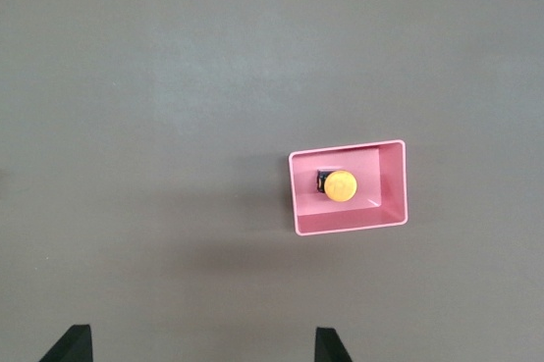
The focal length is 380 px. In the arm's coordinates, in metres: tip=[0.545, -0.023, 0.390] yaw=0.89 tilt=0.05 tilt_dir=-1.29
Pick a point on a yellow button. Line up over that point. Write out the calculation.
Yellow button: pixel (340, 186)
Where the gripper would land: (230, 196)
Error right in the picture ≈ 0.137 m
Error up in the picture ≈ 0.023 m
Picture right, in the arm's axes = (cos(yaw), sin(yaw)) = (cos(0.89), sin(0.89)) = (0.629, 0.777)
Picture up, in the arm's axes = (-sin(yaw), cos(yaw)) = (-0.777, 0.629)
Move = error right × picture right + error up × picture up = 0.137 × (0.629, 0.777) + 0.023 × (-0.777, 0.629) = (0.068, 0.121) m
Goal = tip + move = (0.545, -0.023) + (0.068, 0.121) = (0.613, 0.098) m
Length of the move = √(0.068² + 0.121²) = 0.139 m
Already lined up (within 0.02 m)? 0.139 ≥ 0.02, so no
